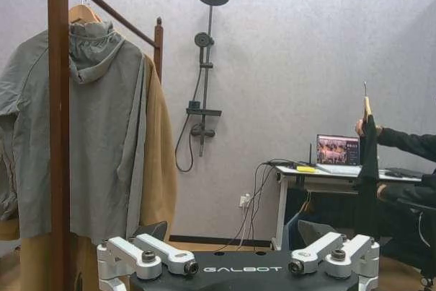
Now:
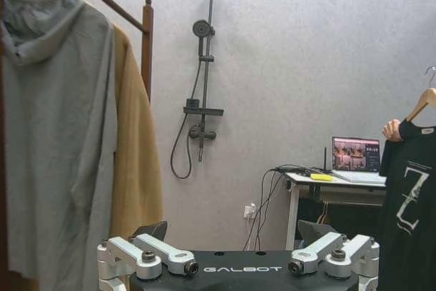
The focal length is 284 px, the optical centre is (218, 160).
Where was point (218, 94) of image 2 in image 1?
[217, 97]
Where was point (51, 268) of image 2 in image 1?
[101, 225]
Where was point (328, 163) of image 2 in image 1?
[313, 157]
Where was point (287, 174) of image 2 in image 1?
[277, 167]
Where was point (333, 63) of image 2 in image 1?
[318, 70]
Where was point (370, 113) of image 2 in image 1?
[352, 114]
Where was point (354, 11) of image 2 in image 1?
[337, 23]
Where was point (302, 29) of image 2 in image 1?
[291, 39]
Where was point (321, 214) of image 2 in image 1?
[305, 201]
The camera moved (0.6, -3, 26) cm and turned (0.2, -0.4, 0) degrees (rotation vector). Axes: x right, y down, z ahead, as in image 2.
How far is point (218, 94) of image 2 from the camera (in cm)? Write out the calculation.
In image 1: (217, 97)
Lens distortion: small
With the camera's turn undone = (217, 97) rotated by (-0.2, 0.4, 0) degrees = (219, 98)
Parallax in y = 98 - 94 = 4 px, too small to triangulate
Estimated depth ≈ 203.9 cm
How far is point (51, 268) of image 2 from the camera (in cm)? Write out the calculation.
In image 1: (101, 225)
Lens distortion: small
With the camera's turn undone = (101, 225) rotated by (-0.2, 0.4, 0) degrees = (103, 226)
Parallax in x = 103 - 51 = 52 px
Pixels from centre = 103 - 218 = -115 px
Depth = (focal length × move right - pixels from centre × move ahead) / parallax = (284 × 0.6 - (-115) × 26) / 52 = (170.4 - (-2990)) / 52 = 3160.4 / 52 = 60.8 cm
